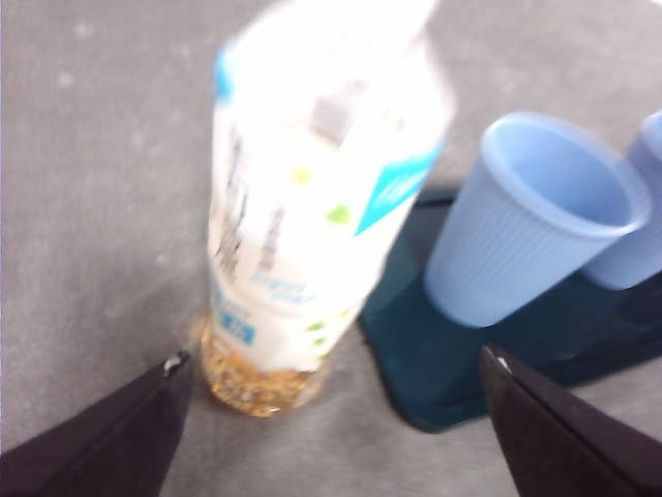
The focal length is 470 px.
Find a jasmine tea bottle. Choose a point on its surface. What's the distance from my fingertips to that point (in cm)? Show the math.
Where the fingertips would meet: pixel (342, 362), depth ≈ 12.3 cm
Jasmine tea bottle: pixel (301, 207), depth ≈ 11.8 cm
Forward = object depth - fingertip depth = 11.8 - 12.3 = -0.5 cm
Right of the fingertips ≈ -1.0 cm
Down from the fingertips ≈ -4.0 cm
Straight-line distance = √(forward² + right² + down²) = √((-0.5)² + (-1.0)² + (-4.0)²) = 4.2 cm
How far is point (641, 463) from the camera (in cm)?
7.1
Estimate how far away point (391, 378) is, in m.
0.255
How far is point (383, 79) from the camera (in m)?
0.110
